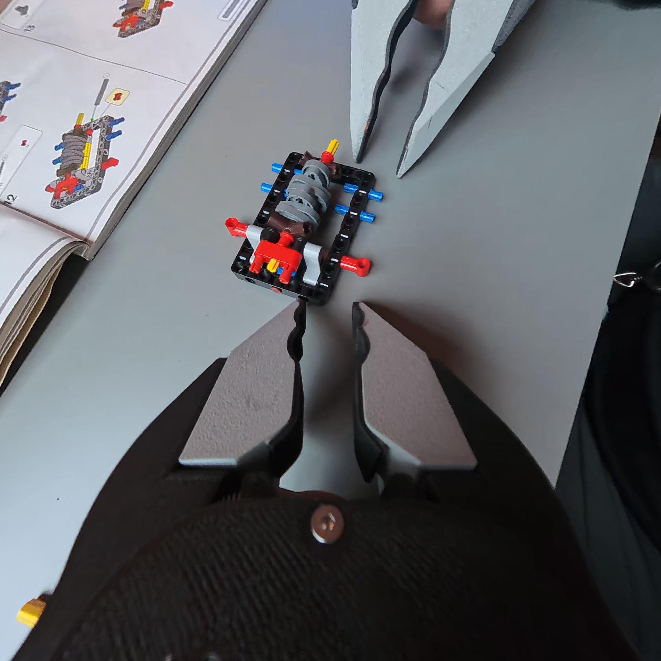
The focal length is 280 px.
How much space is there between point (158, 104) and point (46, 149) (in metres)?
0.080

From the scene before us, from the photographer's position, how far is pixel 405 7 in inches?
5.11

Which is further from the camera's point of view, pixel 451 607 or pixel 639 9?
pixel 639 9

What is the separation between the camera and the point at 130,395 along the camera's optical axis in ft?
0.491

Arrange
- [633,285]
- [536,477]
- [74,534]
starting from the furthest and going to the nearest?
[633,285]
[74,534]
[536,477]

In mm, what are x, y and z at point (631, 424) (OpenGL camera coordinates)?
(222, -69, -205)

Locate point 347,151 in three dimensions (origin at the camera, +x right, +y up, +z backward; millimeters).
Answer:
(11, 116, -180)

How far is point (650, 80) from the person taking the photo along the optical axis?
18.0 cm

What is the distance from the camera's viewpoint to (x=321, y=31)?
20.6 centimetres

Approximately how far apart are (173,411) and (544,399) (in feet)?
0.535

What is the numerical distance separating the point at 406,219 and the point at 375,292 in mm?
51

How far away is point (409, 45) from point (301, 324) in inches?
8.90

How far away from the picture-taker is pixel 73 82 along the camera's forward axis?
0.200 metres

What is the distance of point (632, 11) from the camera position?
0.638ft

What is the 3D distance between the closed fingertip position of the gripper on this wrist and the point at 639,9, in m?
0.306

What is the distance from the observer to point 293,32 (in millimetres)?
208

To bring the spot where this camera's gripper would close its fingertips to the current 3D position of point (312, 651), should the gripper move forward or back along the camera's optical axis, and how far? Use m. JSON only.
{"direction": "back", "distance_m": 0.115}

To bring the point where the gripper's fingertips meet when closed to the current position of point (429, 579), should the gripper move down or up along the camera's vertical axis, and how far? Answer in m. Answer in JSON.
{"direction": "down", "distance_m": 0.054}

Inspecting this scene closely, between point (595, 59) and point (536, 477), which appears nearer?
point (536, 477)

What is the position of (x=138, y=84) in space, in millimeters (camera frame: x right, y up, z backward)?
(-136, 175, -197)

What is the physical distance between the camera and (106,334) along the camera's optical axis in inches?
6.24

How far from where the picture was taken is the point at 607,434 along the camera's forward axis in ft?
0.723

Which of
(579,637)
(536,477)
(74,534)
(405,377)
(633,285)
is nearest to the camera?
(579,637)

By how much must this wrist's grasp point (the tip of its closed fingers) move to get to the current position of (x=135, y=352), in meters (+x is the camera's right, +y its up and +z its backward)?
(-0.109, -0.027, -0.003)

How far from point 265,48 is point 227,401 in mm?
263

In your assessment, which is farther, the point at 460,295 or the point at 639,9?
the point at 639,9

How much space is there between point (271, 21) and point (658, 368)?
377mm
